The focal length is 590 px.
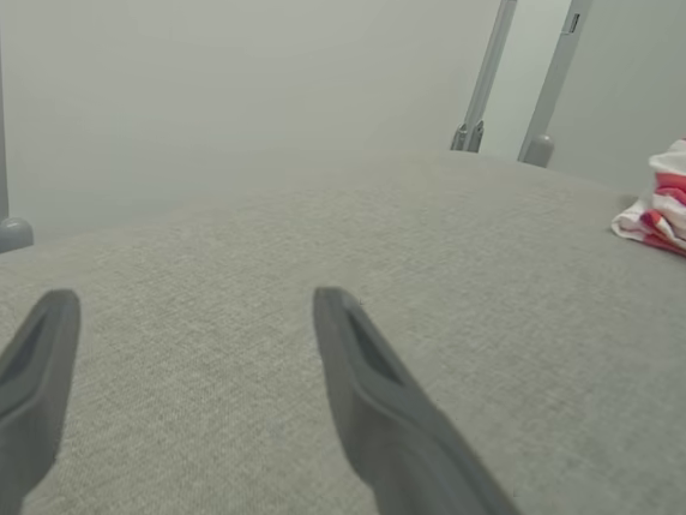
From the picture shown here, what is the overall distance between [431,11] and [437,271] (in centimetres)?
80.0

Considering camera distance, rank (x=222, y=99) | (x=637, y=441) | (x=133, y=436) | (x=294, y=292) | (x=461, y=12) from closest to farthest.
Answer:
(x=133, y=436) < (x=637, y=441) < (x=294, y=292) < (x=222, y=99) < (x=461, y=12)

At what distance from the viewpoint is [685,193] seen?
1.282ft

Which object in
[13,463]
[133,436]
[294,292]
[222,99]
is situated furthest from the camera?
[222,99]

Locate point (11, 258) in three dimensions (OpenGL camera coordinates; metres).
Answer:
(-0.149, -0.001, -0.242)

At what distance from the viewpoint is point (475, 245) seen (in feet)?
1.108

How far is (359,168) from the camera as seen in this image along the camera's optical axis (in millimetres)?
477

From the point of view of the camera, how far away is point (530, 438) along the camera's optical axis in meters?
0.194

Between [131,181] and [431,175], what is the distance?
0.344 meters

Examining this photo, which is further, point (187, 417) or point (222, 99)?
point (222, 99)

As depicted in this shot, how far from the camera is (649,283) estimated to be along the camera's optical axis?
1.089 ft

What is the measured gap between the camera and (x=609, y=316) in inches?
11.32

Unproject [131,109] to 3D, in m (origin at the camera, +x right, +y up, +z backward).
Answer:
(-0.223, 0.158, -0.598)

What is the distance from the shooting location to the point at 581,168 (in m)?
1.164

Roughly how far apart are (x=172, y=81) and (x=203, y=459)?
554 mm

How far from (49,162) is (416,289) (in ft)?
1.421

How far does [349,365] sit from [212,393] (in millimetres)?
105

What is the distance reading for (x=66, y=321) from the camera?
0.086 meters

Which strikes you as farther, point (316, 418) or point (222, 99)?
point (222, 99)

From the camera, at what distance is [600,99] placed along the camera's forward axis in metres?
1.125

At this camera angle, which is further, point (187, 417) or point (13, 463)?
point (187, 417)

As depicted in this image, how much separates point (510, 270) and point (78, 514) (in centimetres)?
23.9

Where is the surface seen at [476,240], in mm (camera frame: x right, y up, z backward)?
(70, 9, -345)
